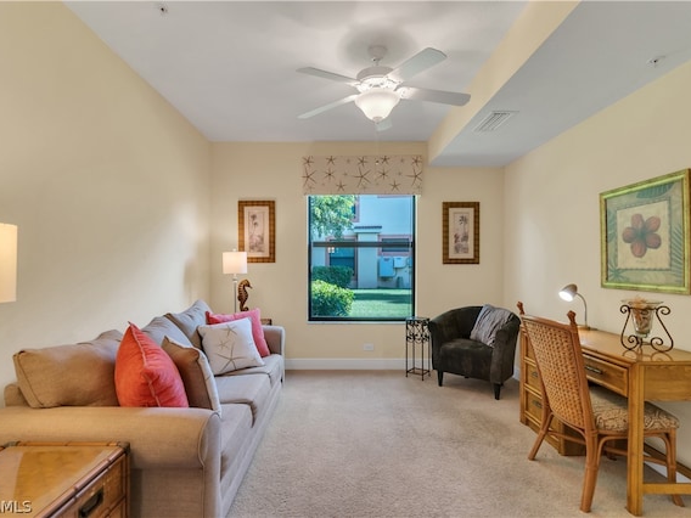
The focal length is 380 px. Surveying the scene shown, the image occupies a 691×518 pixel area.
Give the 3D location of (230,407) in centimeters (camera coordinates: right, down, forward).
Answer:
(-71, 92, 233)

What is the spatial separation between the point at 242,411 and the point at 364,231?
3202 mm

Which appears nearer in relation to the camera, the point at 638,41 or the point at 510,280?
the point at 638,41

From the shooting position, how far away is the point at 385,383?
4.24 metres

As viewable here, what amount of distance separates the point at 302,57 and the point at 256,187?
227 cm

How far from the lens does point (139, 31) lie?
2470 millimetres

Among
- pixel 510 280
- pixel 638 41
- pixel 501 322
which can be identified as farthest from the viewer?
pixel 510 280

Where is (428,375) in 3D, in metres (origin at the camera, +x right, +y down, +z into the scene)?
(0.99, 1.39, 4.59)

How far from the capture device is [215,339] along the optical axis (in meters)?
3.10

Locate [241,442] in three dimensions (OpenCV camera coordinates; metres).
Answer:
(-0.60, 1.05, 2.16)

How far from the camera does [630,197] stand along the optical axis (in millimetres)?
2763

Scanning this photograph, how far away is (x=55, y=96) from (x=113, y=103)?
0.59 meters

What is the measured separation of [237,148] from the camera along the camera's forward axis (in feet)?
15.8

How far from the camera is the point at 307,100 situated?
353cm

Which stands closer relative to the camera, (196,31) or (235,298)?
(196,31)

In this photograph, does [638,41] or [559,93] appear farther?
[559,93]

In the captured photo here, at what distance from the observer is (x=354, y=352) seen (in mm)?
4845

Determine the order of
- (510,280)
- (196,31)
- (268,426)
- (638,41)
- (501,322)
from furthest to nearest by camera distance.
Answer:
1. (510,280)
2. (501,322)
3. (268,426)
4. (196,31)
5. (638,41)

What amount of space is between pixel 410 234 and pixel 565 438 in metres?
3.04

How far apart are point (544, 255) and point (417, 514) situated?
2903mm

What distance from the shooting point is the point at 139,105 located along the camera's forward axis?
305 cm

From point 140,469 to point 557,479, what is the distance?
2.39 meters

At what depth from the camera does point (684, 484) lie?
2121 mm
